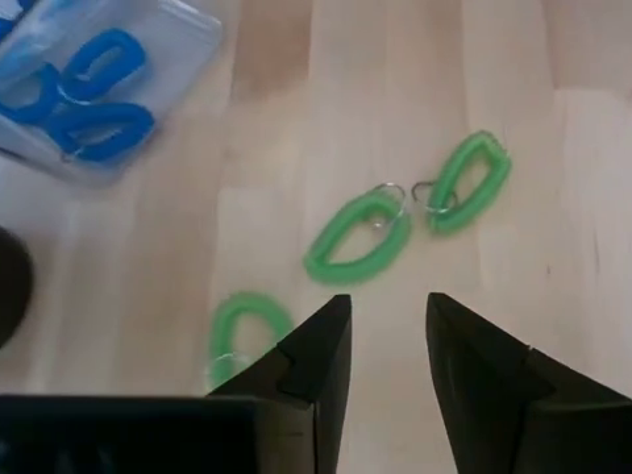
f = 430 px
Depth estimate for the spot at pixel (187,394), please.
239 millimetres
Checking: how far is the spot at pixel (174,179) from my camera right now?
271 millimetres
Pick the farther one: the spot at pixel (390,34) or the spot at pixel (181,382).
the spot at pixel (390,34)
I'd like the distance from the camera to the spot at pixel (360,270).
232 millimetres
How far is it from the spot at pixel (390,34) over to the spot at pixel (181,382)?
245 millimetres
